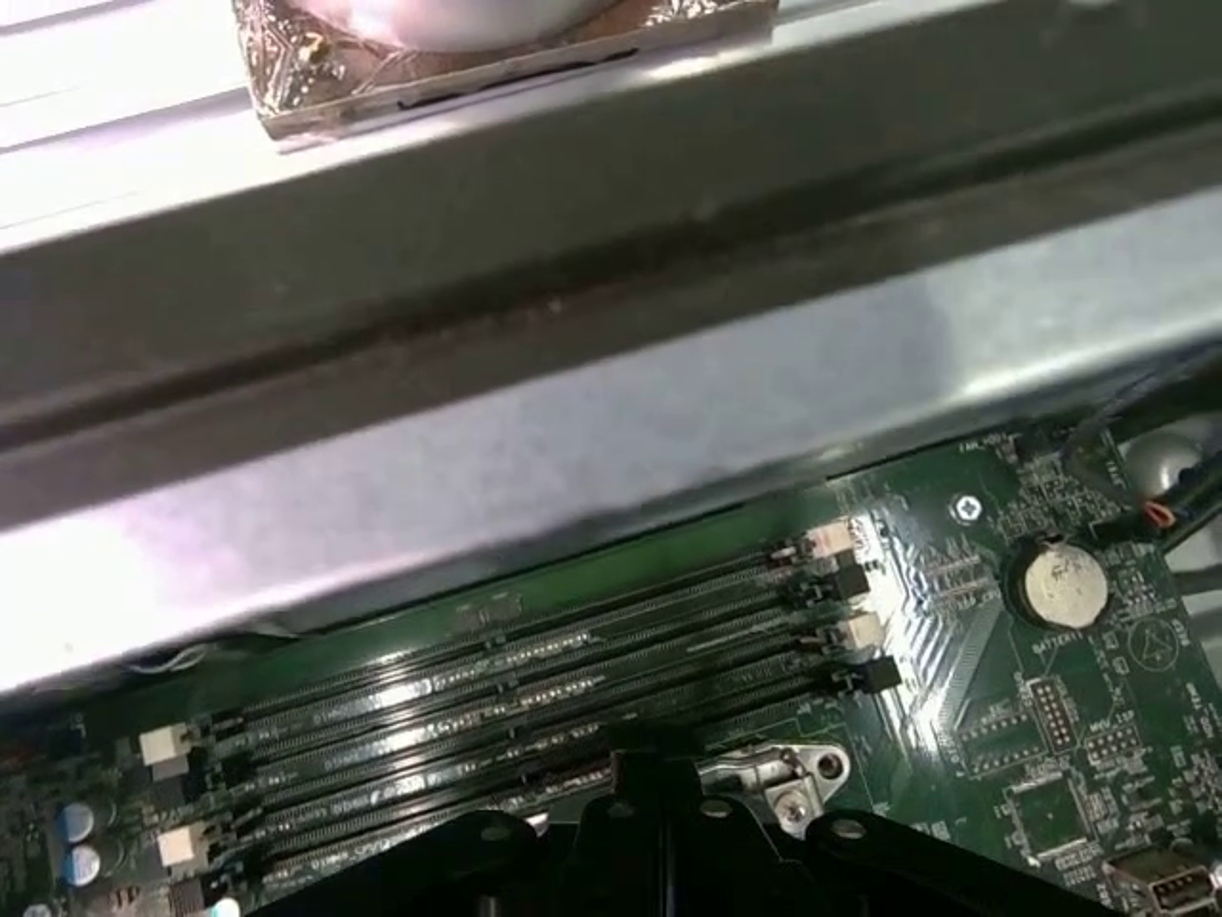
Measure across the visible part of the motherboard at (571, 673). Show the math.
Physical size ≈ 24.7 cm
Opposite edges: (177, 675), (1208, 671)
Apparent size = √((1208 - 177)² + (675 - 671)²) = 1031 px
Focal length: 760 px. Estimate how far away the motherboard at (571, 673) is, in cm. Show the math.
Distance = focal length · physical size / apparent size = 760 · 24.7 / 1031 = 18.2 cm
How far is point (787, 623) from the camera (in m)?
0.178
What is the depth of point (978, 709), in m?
0.178
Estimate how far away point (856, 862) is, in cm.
10.3
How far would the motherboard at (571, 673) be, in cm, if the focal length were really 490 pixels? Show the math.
Distance = focal length · physical size / apparent size = 490 · 24.7 / 1031 = 11.7 cm
